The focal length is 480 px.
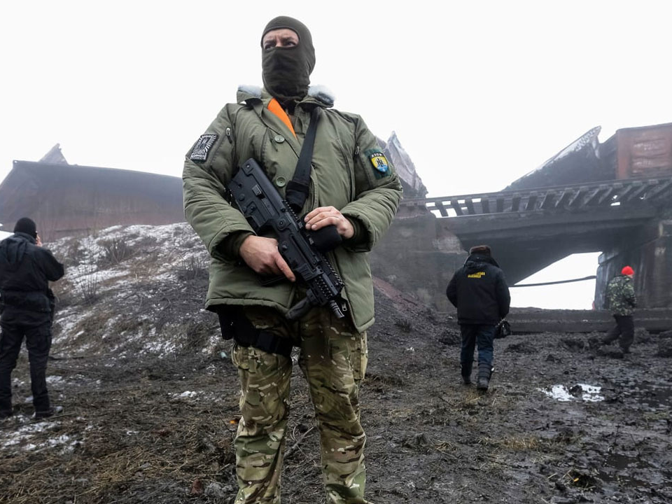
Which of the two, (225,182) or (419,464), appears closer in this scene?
(225,182)

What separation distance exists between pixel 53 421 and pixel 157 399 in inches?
38.0

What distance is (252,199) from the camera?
5.23ft

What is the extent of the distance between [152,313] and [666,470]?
24.3 ft

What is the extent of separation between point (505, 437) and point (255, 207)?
269 centimetres

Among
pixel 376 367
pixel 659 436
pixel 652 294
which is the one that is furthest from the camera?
pixel 652 294

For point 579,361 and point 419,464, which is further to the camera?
point 579,361

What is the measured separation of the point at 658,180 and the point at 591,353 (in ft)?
23.3

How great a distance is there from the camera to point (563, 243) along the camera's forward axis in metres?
16.7

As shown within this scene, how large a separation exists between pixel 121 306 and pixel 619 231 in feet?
46.2

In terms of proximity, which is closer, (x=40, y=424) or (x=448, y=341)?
(x=40, y=424)

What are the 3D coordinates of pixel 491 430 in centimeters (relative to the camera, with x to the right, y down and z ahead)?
(115, 133, 354)

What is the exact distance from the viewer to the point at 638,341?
9.05 metres

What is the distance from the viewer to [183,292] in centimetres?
890

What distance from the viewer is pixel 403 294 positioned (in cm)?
1305

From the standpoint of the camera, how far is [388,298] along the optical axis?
37.2 feet

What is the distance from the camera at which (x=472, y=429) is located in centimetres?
355

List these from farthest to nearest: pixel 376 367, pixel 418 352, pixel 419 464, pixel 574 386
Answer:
pixel 418 352 → pixel 376 367 → pixel 574 386 → pixel 419 464

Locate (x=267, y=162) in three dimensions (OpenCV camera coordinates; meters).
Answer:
(-0.23, -0.30, 1.63)

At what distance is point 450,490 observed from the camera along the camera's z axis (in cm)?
236

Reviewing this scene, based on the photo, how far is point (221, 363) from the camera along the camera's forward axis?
6.61 meters

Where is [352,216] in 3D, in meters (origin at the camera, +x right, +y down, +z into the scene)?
(0.05, -0.11, 1.55)

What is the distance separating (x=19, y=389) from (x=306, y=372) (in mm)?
5212
